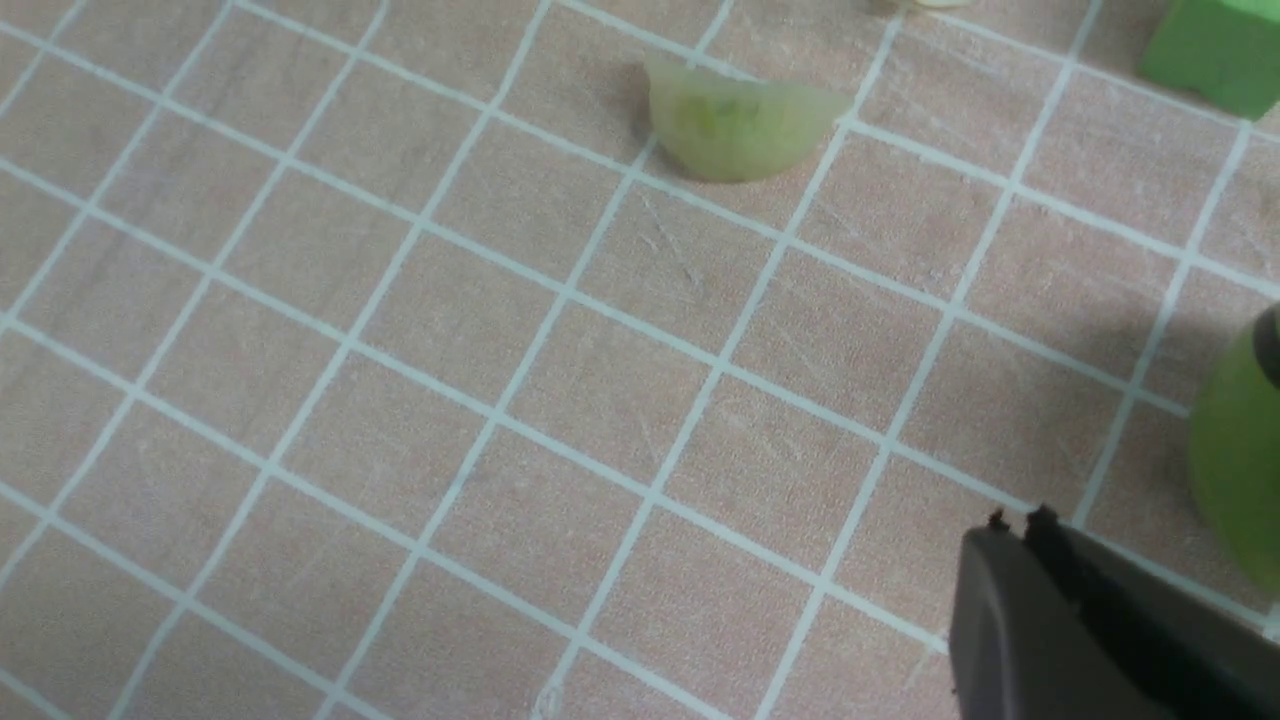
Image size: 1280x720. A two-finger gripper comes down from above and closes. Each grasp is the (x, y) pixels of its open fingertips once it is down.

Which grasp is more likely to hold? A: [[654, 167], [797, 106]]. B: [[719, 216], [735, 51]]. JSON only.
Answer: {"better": "B", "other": "finger_hits_object"}

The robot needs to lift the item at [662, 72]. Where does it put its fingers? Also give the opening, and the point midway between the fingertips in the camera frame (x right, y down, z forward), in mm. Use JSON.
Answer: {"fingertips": [[703, 206], [746, 70]], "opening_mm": 44, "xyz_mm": [19, -68, 257]}

